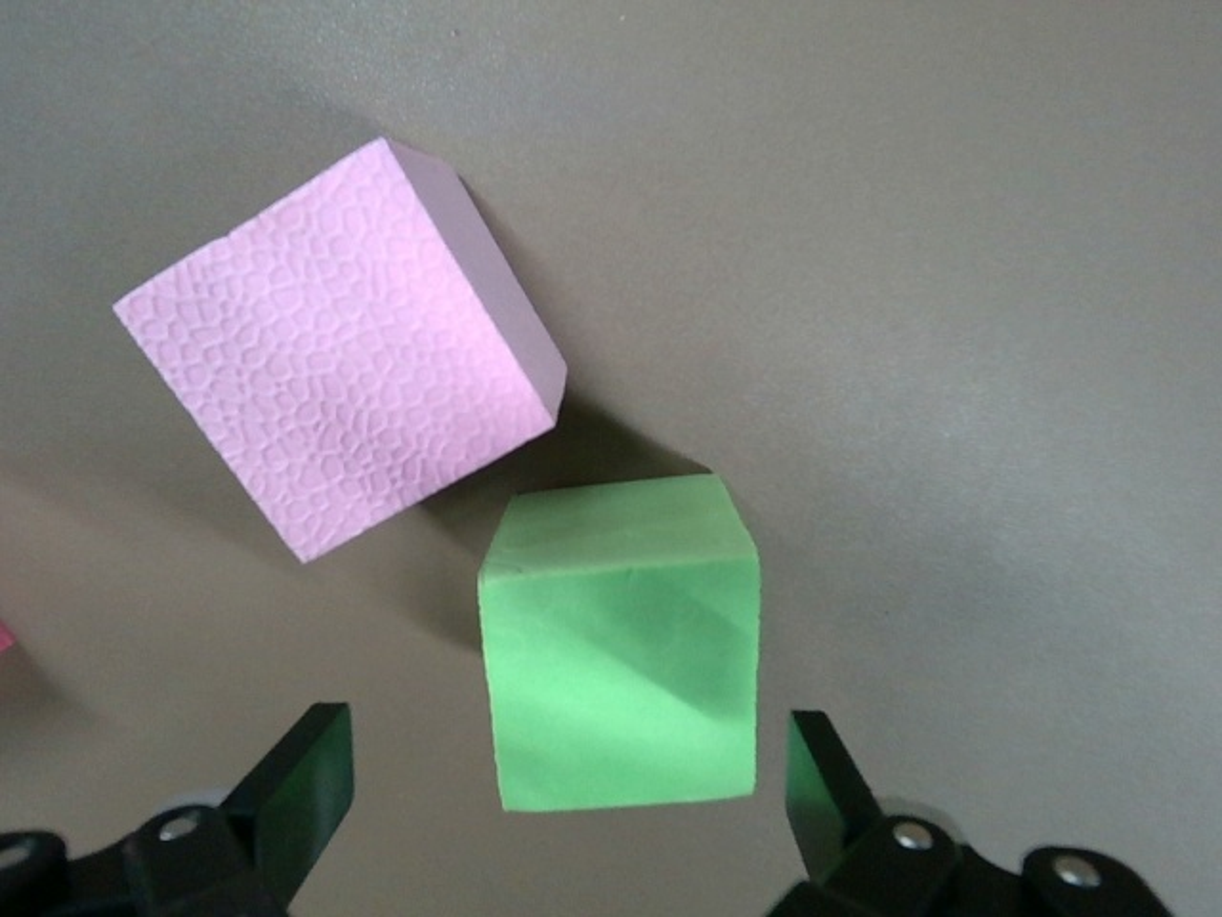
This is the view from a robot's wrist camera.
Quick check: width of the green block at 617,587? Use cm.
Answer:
Approx. 5.6 centimeters
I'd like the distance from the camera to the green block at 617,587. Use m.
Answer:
Approx. 0.149 meters
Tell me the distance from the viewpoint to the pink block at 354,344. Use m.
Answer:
Approx. 0.133 meters
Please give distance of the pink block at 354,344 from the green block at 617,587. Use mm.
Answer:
Approx. 68 millimeters
